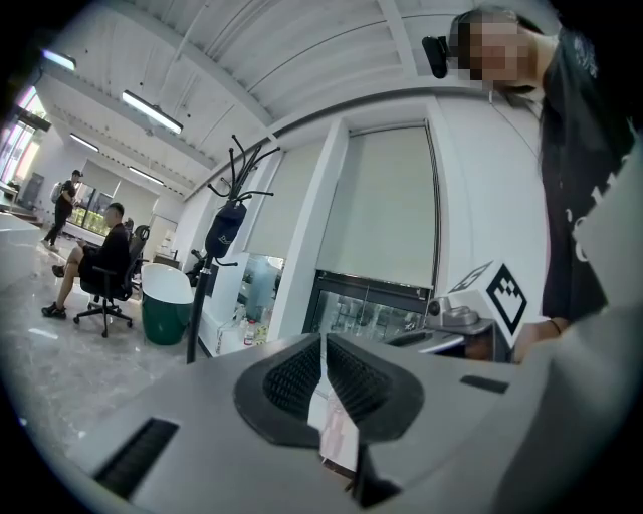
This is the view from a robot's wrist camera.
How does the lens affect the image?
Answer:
Wide fisheye distortion with dark corners
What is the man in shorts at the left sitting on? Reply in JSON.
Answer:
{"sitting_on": "office chair"}
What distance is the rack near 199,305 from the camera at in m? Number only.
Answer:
0.591
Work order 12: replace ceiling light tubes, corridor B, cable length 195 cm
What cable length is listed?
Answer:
195 cm
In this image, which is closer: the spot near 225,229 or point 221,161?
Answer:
spot near 225,229
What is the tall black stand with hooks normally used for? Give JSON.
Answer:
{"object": "coat stand", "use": "hanging coats, hats and bags"}
